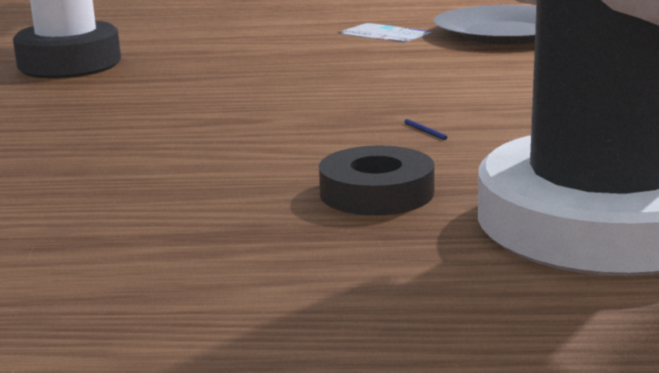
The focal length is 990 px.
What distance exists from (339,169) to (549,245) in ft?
0.50

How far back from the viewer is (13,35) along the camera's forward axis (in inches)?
42.72

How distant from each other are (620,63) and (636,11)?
3.0 cm

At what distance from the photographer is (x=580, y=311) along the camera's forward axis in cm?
47.0

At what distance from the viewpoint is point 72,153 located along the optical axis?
710 mm

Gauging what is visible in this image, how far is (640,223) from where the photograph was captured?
488 millimetres

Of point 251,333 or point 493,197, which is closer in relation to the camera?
point 251,333

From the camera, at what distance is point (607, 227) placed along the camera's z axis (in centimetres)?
49.0

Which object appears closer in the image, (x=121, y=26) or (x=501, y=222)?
(x=501, y=222)

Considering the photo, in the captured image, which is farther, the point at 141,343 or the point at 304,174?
the point at 304,174

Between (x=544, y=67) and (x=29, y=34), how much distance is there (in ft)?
1.86

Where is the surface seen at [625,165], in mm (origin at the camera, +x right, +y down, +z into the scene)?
(152, -11, 507)

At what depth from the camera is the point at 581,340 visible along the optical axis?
446 millimetres

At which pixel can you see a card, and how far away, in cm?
(385, 33), 102.9 cm

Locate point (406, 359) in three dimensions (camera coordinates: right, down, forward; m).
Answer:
(0.034, 0.076, 0.436)

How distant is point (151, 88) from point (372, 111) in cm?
20.8

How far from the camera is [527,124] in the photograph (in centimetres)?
73.5

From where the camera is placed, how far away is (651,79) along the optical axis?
1.615ft
